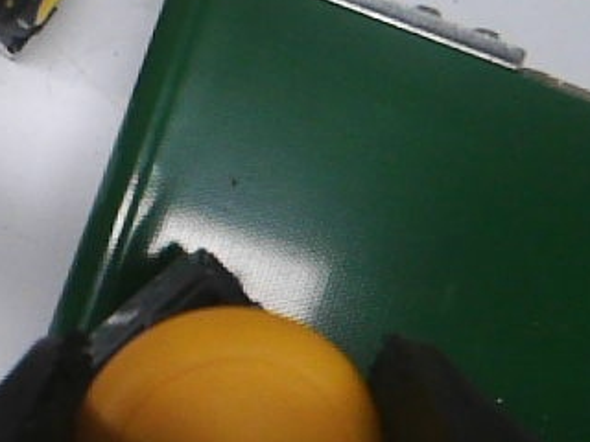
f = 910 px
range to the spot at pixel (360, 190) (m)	0.200
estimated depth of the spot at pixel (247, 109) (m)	0.195
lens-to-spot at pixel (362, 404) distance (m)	0.109
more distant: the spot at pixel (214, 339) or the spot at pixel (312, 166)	spot at pixel (312, 166)
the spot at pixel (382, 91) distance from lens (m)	0.201
